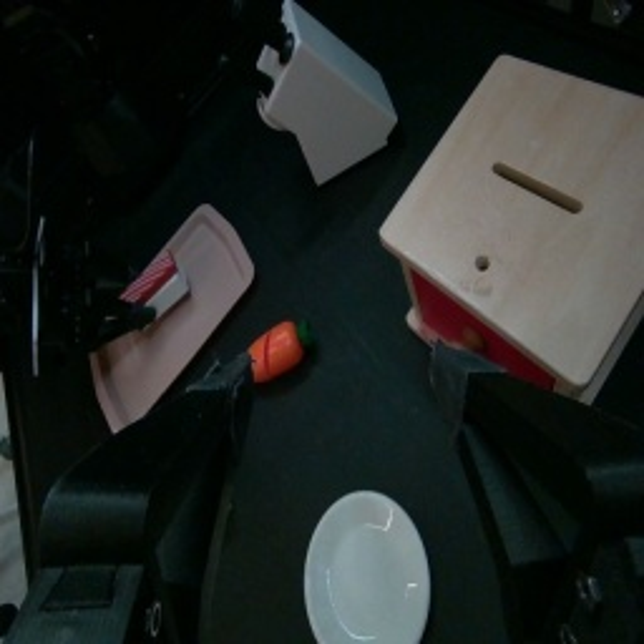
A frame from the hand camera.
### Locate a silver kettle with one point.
Can't see any silver kettle.

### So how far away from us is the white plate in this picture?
~13.0 inches.

